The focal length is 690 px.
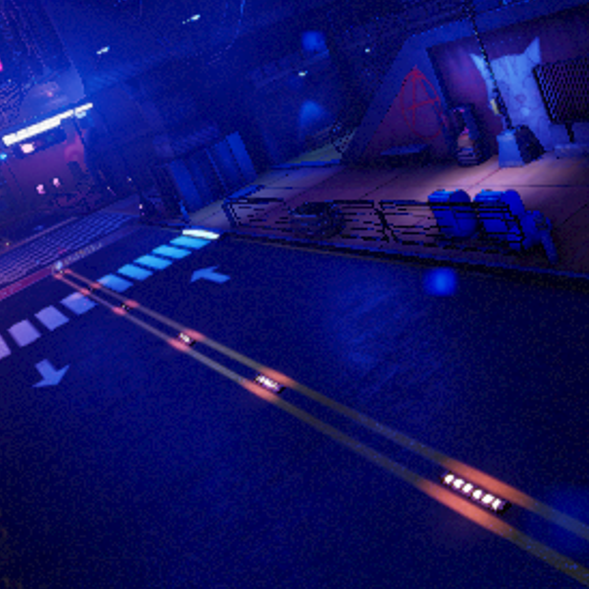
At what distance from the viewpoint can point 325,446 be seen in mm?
12246

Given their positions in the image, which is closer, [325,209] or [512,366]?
[512,366]

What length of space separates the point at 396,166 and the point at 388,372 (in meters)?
14.5

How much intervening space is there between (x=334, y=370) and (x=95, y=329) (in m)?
12.2

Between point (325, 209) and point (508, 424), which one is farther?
point (325, 209)

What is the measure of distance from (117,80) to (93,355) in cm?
1624

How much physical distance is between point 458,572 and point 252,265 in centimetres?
1544

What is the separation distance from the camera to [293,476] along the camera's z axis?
11.9 meters

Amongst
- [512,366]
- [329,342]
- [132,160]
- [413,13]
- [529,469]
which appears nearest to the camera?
[529,469]

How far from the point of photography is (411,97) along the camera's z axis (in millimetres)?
23901

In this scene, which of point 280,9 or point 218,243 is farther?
point 280,9

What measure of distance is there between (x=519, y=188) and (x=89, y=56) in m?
21.8

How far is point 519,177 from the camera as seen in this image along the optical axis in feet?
63.0

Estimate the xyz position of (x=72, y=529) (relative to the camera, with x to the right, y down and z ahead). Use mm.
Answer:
(-3744, 3836, 13609)

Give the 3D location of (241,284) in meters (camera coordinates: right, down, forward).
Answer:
(-1.53, -0.49, 21.86)

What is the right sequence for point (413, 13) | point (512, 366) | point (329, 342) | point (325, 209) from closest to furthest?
point (512, 366) → point (329, 342) → point (325, 209) → point (413, 13)

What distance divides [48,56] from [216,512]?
25.8 m

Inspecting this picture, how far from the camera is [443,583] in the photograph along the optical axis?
8.72 m

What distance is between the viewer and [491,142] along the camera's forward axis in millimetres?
22158

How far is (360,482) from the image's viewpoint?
11.0 metres

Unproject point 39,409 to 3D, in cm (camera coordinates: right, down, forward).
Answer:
(-645, 267, 1969)

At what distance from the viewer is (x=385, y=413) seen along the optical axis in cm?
1224

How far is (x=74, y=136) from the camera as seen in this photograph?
72534 mm
